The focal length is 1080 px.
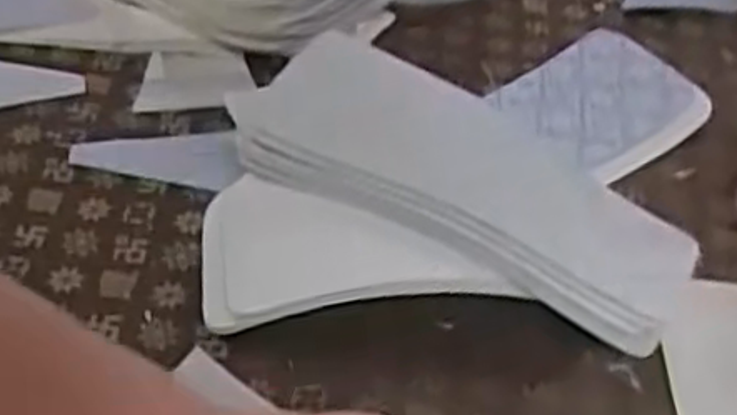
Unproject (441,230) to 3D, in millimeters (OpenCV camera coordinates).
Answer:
(43, 14, 639)

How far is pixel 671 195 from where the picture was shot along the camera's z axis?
79.5 cm

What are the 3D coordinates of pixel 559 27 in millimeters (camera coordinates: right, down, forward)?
(166, -157, 951)

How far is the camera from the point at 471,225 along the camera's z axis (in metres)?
0.642

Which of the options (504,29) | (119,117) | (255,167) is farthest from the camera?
(504,29)

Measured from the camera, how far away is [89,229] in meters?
0.708

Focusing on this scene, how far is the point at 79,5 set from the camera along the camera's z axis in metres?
0.850

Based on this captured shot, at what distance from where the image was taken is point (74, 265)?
0.679 meters

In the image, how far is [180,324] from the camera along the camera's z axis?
658 mm

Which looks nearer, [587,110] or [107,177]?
[107,177]

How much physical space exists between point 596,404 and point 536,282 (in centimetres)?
8.6

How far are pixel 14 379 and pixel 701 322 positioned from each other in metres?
0.414

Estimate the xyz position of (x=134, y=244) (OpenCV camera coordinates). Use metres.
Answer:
(-0.154, 0.024, 0.703)

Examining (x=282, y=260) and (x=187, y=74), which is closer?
(x=282, y=260)

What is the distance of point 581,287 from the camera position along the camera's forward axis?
2.077 feet

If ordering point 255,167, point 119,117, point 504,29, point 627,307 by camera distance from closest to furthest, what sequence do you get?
point 627,307 < point 255,167 < point 119,117 < point 504,29

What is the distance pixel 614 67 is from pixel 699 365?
0.305 meters

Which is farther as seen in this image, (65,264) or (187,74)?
(187,74)

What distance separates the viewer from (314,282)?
0.626 m

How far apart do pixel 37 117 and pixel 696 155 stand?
19.53 inches

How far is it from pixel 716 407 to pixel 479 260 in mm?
164

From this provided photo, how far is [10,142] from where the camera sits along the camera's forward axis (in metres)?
0.747

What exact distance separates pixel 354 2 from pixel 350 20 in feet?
0.071
